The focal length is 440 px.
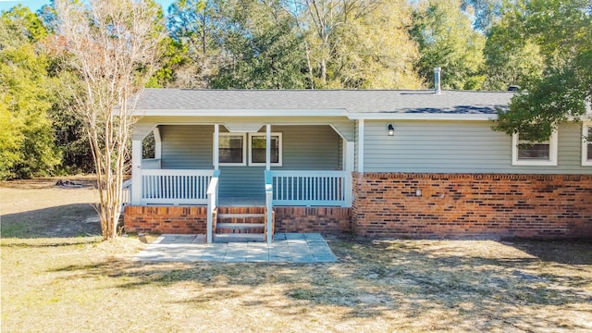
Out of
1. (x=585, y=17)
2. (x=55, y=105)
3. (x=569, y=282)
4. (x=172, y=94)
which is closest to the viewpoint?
(x=569, y=282)

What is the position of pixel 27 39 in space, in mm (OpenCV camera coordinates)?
(-18000, -8520, 29781)

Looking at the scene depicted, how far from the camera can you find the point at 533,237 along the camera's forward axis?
9.70 meters

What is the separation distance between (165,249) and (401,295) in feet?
14.9

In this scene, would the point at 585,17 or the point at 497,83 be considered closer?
the point at 585,17

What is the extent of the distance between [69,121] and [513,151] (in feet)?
69.7

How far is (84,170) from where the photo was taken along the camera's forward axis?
83.6ft

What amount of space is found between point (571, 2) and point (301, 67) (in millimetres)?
18472

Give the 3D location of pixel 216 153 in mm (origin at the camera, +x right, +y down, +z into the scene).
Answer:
(-1890, -321, 10625)

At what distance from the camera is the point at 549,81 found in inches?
309

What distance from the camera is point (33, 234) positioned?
371 inches

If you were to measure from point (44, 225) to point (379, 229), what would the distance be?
309 inches

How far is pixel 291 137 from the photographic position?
1277cm

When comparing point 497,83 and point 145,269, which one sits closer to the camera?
point 145,269

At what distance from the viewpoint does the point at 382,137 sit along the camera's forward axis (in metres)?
9.80

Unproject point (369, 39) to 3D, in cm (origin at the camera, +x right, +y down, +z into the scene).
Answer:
(427, -739, 2583)

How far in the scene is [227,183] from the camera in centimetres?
1268

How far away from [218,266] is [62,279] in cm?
218

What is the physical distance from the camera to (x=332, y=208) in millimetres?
10055

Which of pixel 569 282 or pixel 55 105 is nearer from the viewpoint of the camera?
pixel 569 282

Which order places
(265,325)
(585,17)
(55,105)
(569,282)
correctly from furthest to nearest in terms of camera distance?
(55,105) > (585,17) > (569,282) > (265,325)

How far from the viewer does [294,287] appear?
5.97 m

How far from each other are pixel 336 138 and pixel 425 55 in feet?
67.4
